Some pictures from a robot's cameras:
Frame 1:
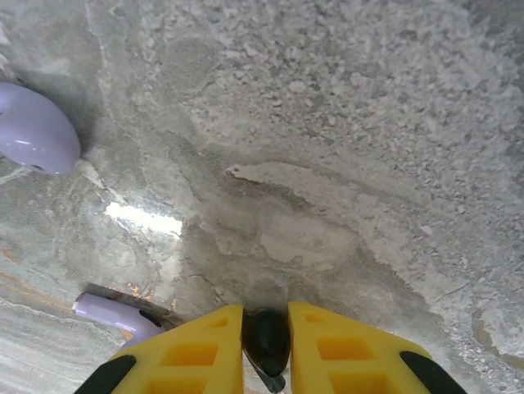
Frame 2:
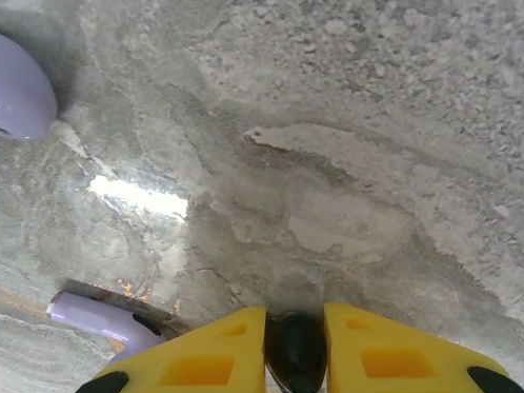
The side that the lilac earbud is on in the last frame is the left.
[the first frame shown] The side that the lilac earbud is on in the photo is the left.
